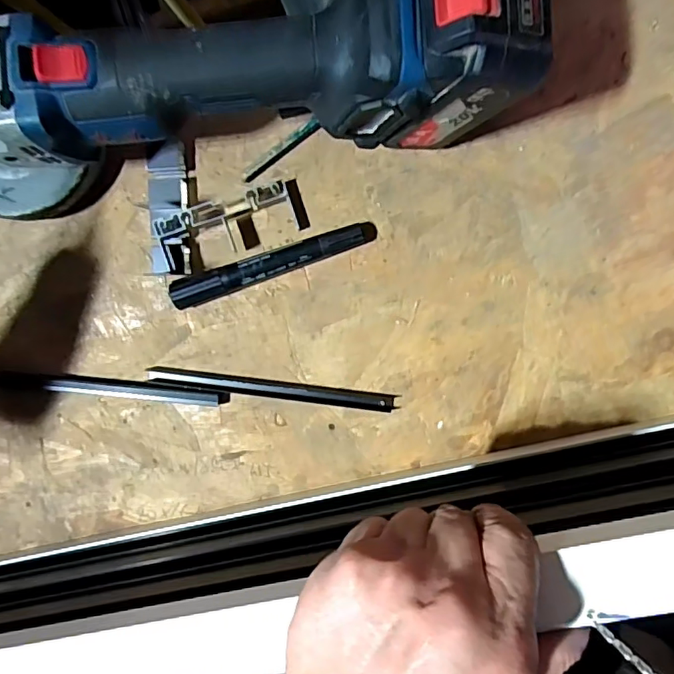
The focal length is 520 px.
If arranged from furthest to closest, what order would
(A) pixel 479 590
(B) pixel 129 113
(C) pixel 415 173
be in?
1. (C) pixel 415 173
2. (B) pixel 129 113
3. (A) pixel 479 590

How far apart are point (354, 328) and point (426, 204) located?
0.098 metres

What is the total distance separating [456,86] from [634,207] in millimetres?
164

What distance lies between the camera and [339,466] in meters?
0.380

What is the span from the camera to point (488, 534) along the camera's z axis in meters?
0.225

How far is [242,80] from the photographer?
27.8 cm

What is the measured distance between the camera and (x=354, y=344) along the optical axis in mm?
368

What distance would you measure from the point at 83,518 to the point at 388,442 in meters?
0.247

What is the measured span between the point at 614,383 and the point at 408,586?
0.737 feet

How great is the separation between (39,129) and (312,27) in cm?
15.6

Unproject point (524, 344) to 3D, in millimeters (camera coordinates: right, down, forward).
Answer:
(127, 5, 355)

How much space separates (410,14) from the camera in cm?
23.8

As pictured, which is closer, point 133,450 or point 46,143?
point 46,143

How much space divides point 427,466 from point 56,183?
32.2 centimetres

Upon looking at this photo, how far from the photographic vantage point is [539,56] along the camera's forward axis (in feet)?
0.799

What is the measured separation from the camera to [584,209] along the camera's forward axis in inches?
13.48

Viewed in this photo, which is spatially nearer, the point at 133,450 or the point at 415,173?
the point at 415,173

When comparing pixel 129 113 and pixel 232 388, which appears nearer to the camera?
pixel 129 113

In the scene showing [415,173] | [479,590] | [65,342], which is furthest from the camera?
[65,342]

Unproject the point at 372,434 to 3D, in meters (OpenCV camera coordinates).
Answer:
(0.026, 0.069, 0.374)

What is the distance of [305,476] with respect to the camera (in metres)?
0.383

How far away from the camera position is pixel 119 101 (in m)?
0.282

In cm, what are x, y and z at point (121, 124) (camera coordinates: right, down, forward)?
(-12.2, -12.1, 29.7)
